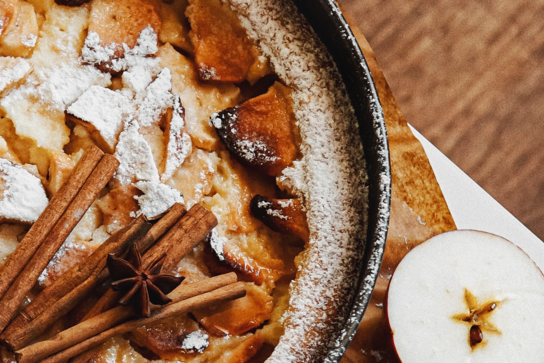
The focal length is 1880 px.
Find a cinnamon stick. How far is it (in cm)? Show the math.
Location: (126, 315)
Opposite edges: (19, 362), (240, 282)
Span in pixels = √((240 − 19)² + (362 − 282)²) = 235 px
True span ≈ 8.2 cm
Depth = focal length × true span ÷ span in pixels = 1880 × 8.2 ÷ 235 = 65.6 cm
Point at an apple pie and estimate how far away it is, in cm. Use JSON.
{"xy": [23, 200], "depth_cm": 66.9}
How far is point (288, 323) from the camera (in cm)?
66.2
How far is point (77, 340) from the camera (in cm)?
65.1
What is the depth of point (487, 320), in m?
0.685
